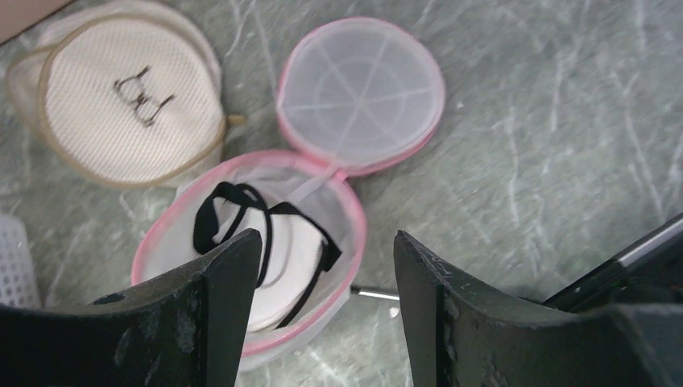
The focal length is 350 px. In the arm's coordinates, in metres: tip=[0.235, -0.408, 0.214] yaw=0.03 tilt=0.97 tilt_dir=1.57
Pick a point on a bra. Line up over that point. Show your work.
Bra: at (286, 243)
Going straight down, the gripper lands at: (326, 232)
Error right in the image ≈ -0.028 m
Error up in the image ≈ -0.008 m
Image right, in the arm's axes = (cos(yaw), sin(yaw)) = (cos(0.03), sin(0.03)) = (1.000, 0.030)
Image up, in the arm's axes = (-sin(yaw), cos(yaw)) = (-0.030, 1.000)
Move = error right × image right + error up × image up = -0.028 × (1.000, 0.030) + (-0.008) × (-0.030, 1.000) = (-0.028, -0.009) m
Goal = tip + move = (0.235, -0.408) + (-0.028, -0.009) = (0.207, -0.417) m
Length of the move = √((-0.028)² + (-0.009)²) = 0.029 m
Lined up before moving (within 0.02 m)? 0.029 ≥ 0.02, so no
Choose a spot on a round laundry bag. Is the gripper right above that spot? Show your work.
Round laundry bag: at (355, 234)
Going straight down, the gripper lands at: (326, 232)
Error right in the image ≈ 0.024 m
Error up in the image ≈ -0.003 m
Image right, in the arm's axes = (cos(yaw), sin(yaw)) = (cos(0.03), sin(0.03)) = (1.000, 0.030)
Image up, in the arm's axes = (-sin(yaw), cos(yaw)) = (-0.030, 1.000)
Move = error right × image right + error up × image up = 0.024 × (1.000, 0.030) + (-0.003) × (-0.030, 1.000) = (0.024, -0.002) m
Goal = tip + move = (0.235, -0.408) + (0.024, -0.002) = (0.259, -0.410) m
Length of the move = √(0.024² + (-0.002)²) = 0.024 m
Lined up (within 0.02 m)? 0.024 ≥ 0.02, so no
